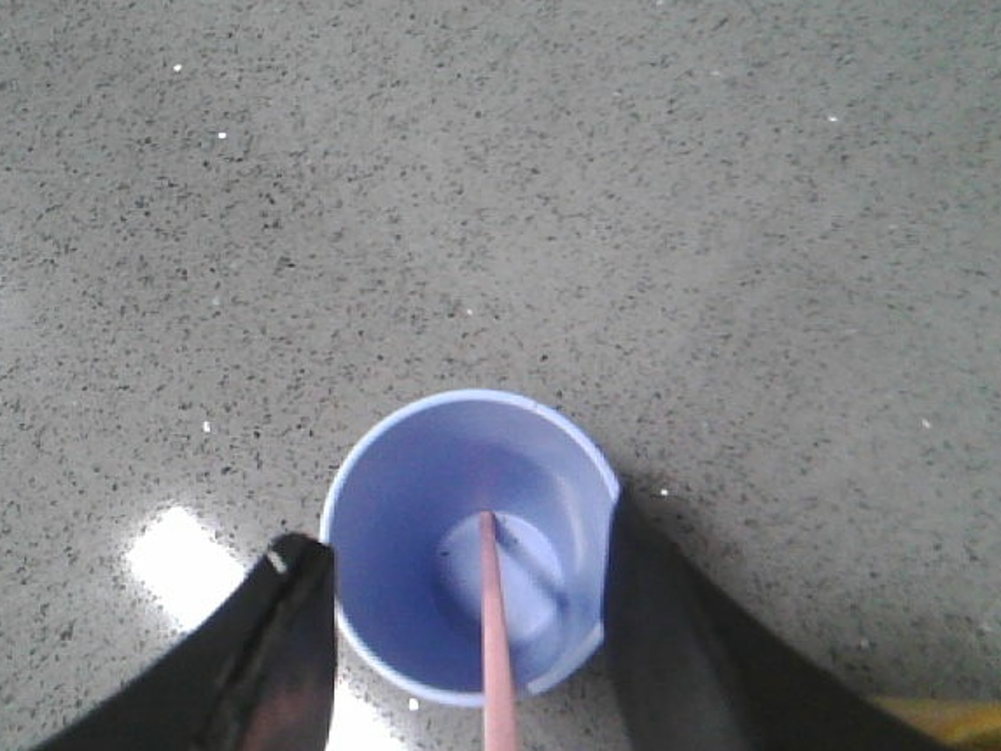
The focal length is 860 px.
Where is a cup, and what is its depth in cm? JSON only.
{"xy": [403, 587], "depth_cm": 27.2}
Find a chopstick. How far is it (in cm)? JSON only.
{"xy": [492, 639], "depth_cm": 21.4}
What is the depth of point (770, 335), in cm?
33.8
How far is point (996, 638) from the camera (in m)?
0.29
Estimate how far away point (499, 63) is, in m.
0.40
